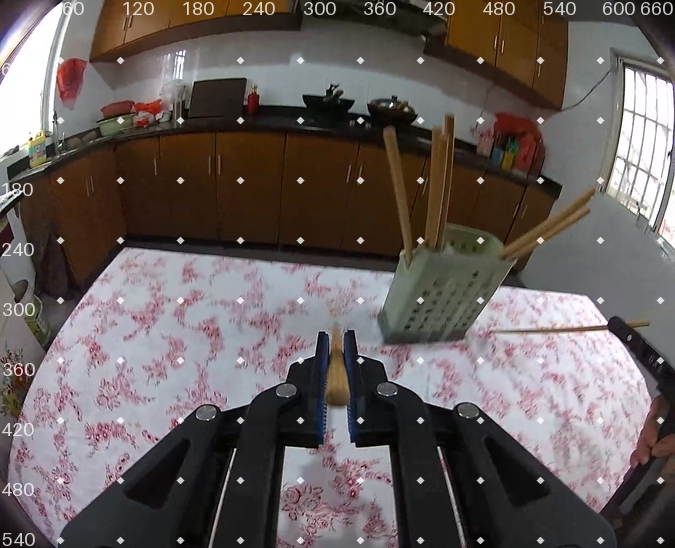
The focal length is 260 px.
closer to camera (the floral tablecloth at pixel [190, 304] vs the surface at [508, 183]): the floral tablecloth at pixel [190, 304]
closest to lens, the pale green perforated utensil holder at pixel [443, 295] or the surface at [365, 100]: the pale green perforated utensil holder at pixel [443, 295]
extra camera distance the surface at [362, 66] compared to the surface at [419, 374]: 1.08 metres
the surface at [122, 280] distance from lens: 0.31 metres
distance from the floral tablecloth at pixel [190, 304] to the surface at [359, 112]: 1.76 metres
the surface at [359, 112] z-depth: 1.57 metres
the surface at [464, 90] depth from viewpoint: 1.44 metres
